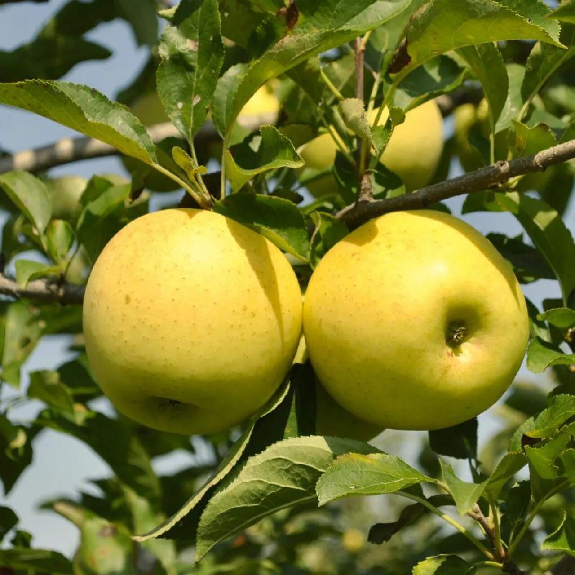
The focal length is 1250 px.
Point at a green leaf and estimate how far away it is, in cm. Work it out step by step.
Position in the image: (270, 486)
Opposite edges: (197, 534), (355, 441)
Apparent size = √((355 - 197)² + (534 - 441)²) = 183 px
True size ≈ 6.1 cm
Depth = focal length × true size / apparent size = 1250 × 6.1 / 183 = 41.7 cm
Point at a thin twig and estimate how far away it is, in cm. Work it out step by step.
Position in the image: (483, 524)
Opposite edges: (473, 505), (500, 558)
Apparent size = √((500 - 473)² + (558 - 505)²) = 59 px
True size ≈ 2.1 cm
Depth = focal length × true size / apparent size = 1250 × 2.1 / 59 = 44.5 cm
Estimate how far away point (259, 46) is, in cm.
45.0
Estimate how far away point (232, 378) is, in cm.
41.3
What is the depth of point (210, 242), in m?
0.42
